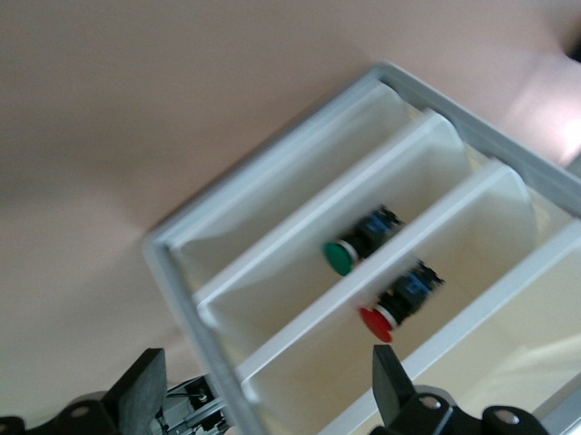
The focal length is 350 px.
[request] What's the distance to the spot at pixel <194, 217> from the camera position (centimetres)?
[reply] 32.0
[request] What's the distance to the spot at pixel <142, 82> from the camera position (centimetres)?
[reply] 23.1
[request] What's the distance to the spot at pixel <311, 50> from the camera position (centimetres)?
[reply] 28.8
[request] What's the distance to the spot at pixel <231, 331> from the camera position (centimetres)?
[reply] 29.2
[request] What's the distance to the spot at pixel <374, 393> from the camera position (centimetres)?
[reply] 14.6
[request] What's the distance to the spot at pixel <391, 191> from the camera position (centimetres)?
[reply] 33.4
